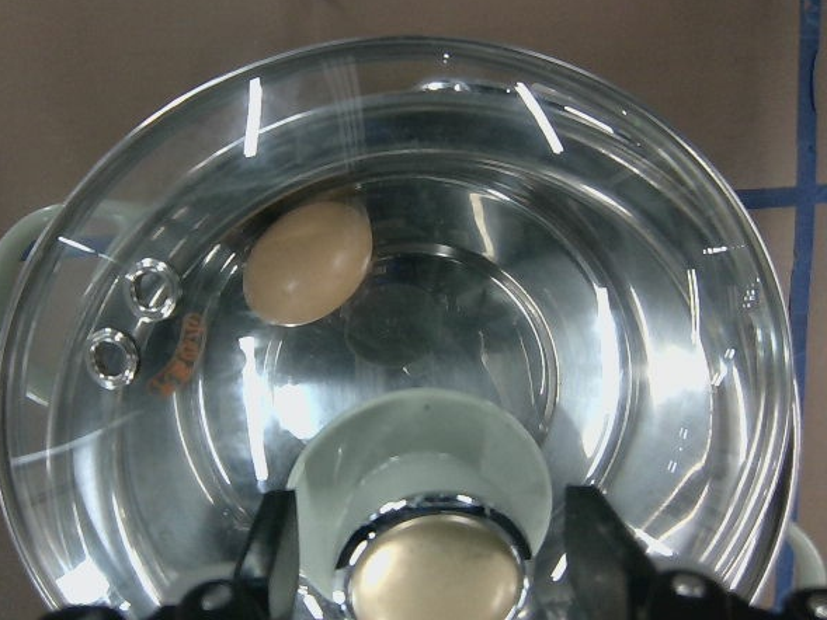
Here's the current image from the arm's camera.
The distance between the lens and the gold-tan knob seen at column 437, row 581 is 6 in.
